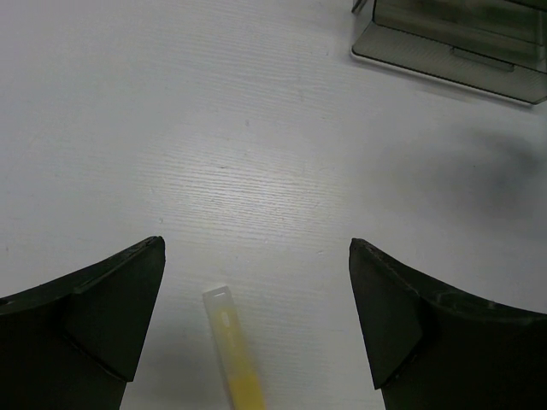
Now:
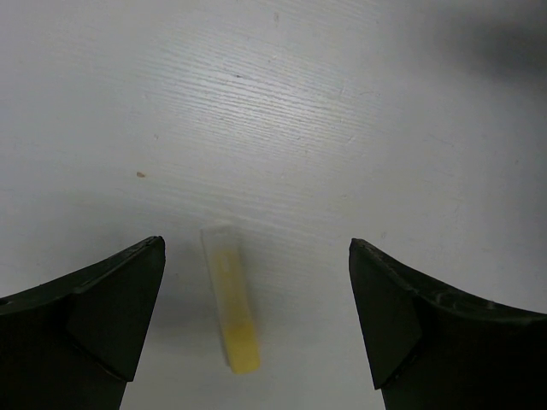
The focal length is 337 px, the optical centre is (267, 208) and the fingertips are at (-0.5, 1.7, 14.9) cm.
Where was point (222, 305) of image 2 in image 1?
[226, 358]
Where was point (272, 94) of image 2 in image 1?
[250, 177]
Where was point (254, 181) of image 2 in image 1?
[243, 247]
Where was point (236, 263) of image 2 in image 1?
[235, 319]
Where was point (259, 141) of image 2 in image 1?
[244, 214]
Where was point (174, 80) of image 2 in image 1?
[173, 175]
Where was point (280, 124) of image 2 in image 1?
[259, 199]
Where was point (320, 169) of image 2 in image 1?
[297, 231]
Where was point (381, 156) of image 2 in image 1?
[345, 216]
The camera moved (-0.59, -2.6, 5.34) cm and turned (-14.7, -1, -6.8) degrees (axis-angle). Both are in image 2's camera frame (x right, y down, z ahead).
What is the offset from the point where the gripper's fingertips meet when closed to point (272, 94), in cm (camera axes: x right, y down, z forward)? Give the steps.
Same point in image 1: (250, 177)
Lens distortion: small, but the shift is too small to rely on once the turn is undone
Depth by eye ≈ 25.2 cm
Right of the camera = (x - centre x) × depth / focal length = (272 - 267) × 25.2 / 337 = 0.4 cm
Down from the camera = (y - centre y) × depth / focal length = (94 - 208) × 25.2 / 337 = -8.5 cm
From the fingertips = (right, down, depth) - fingertips = (0.4, -8.5, 25.2) - (-0.5, 1.7, 14.9) = (0.9, -10.2, 10.3) cm
Is that point where the fingertips would close? no
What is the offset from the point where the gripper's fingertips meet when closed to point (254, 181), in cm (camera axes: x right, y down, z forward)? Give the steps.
Same point in image 1: (243, 247)
Lens distortion: small
With the camera's turn undone = (243, 247) rotated by (14.7, 1, 6.8) degrees = (250, 157)
Disparity in y = 157 - 181 = -24 px
Pixels from centre = 157 - 208 = -51 px
Depth = (focal length × move down - pixels from centre × move ahead) / disparity = (337 × (-2.6) - (-51) × 5.34) / (-24) = (-876.2 - (-272.34)) / (-24) = -603.86 / (-24) = 25.2 cm
Right of the camera = (x - centre x) × depth / focal length = (254 - 267) × 25.2 / 337 = -1.0 cm
Down from the camera = (y - centre y) × depth / focal length = (181 - 208) × 25.2 / 337 = -2.0 cm
From the fingertips = (right, down, depth) - fingertips = (-1.0, -2.0, 25.2) - (-0.5, 1.7, 14.9) = (-0.5, -3.7, 10.3) cm
Is that point where the fingertips would close? no
